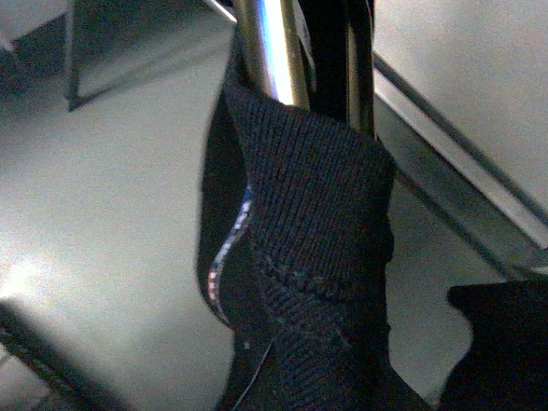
What depth does the camera see the shiny bar located at (x=266, y=39) at? Answer in a sentence.
Answer:
The distance from the camera to the shiny bar located at (x=266, y=39) is 76 mm.
For this image, is point (x=266, y=0) less than 50 mm away from the camera? (yes/no)
Answer:
no
Checking: how far is point (x=288, y=37) from my camera right now? Answer in a sentence.
Answer:
The estimated depth of point (x=288, y=37) from the camera is 76 mm.
Judge whether the knit collar located at (x=317, y=198) lies more than 20 mm away from the camera. (yes/no)
Answer:
yes
Estimate depth: point (x=252, y=158). Answer in a sentence.
Answer:
Point (x=252, y=158) has a depth from the camera of 65 mm.
Camera-to-point (x=358, y=330) range? Answer in a sentence.
Answer:
The distance from the camera to point (x=358, y=330) is 64 mm.
Would point (x=282, y=47) be more than 40 mm from the camera in this shot? (yes/no)
Answer:
yes
